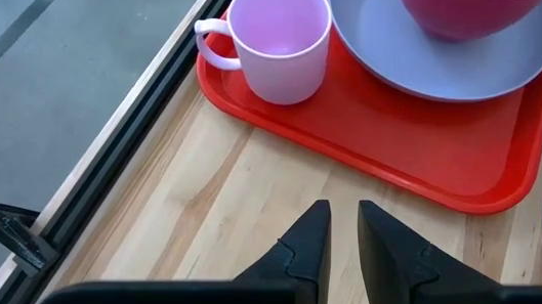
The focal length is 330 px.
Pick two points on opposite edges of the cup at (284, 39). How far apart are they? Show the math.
Physical size ~ 9.7 cm
Edge pixels: (230, 3), (325, 67)
Apparent size = sqrt((325 - 230)**2 + (67 - 3)**2) = 115 px
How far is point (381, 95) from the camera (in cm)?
35.3
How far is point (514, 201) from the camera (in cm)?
29.6
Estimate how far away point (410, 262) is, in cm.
6.6
